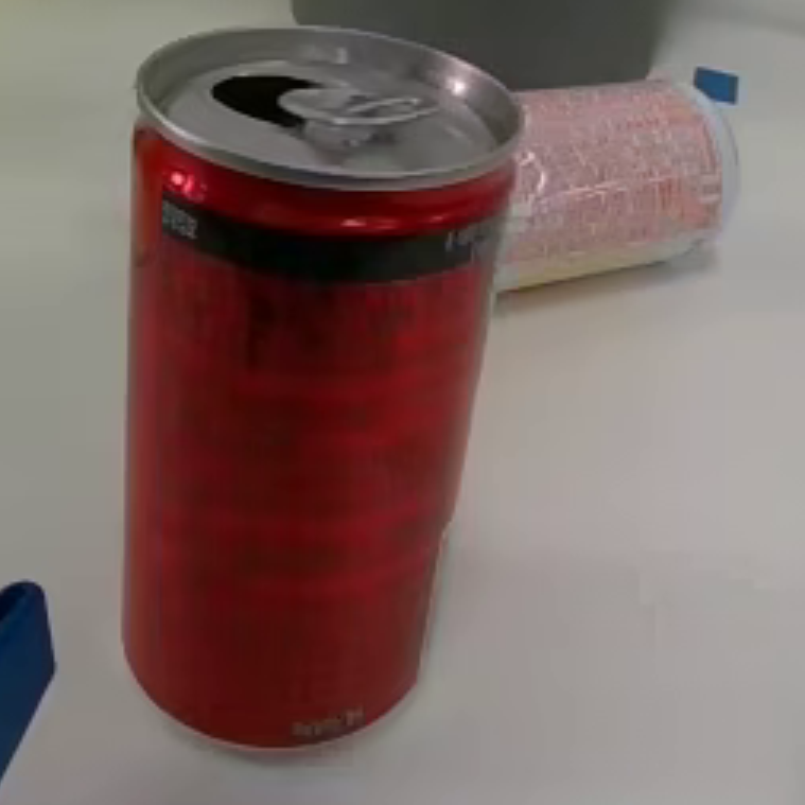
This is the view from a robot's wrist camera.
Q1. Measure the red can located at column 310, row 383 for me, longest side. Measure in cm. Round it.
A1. Estimated 11 cm.

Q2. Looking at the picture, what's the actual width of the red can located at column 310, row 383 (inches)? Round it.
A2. Roughly 2 in.

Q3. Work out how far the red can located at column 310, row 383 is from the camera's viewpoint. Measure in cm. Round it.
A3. That's 16 cm.

